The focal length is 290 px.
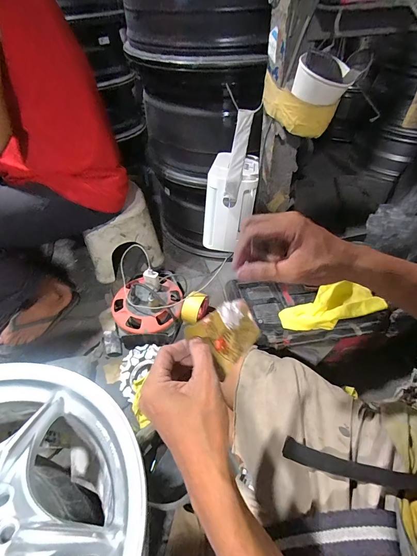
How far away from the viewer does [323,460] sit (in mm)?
368

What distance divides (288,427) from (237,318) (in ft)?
0.61

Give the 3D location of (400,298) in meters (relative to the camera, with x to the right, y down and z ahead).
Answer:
(0.229, 0.024, 0.348)

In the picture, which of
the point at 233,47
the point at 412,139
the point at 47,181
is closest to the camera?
the point at 233,47

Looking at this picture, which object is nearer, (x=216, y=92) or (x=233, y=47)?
(x=233, y=47)

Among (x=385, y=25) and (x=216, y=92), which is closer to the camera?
(x=385, y=25)

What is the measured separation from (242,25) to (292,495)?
779 millimetres

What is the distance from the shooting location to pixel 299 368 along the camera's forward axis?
52.0 cm

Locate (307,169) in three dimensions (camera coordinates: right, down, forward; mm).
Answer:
(434, -474, 1274)

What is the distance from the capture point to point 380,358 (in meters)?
0.80

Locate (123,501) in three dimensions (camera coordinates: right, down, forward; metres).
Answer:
(-0.106, 0.277, 0.362)

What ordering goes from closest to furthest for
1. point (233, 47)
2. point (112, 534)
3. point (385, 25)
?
point (112, 534) < point (385, 25) < point (233, 47)

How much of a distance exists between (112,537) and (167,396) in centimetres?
21.3

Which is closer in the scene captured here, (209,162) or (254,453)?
(254,453)

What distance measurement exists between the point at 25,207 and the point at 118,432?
1.717 feet

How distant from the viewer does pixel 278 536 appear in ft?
1.12

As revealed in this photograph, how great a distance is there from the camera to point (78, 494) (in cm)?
50.4

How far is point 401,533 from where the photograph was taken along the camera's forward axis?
29.2 cm

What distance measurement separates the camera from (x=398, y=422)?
38.5 cm

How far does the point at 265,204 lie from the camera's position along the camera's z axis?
62.5cm

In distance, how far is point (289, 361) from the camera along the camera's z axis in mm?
534

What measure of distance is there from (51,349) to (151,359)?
32.0cm

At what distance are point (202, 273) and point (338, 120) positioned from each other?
3.311ft
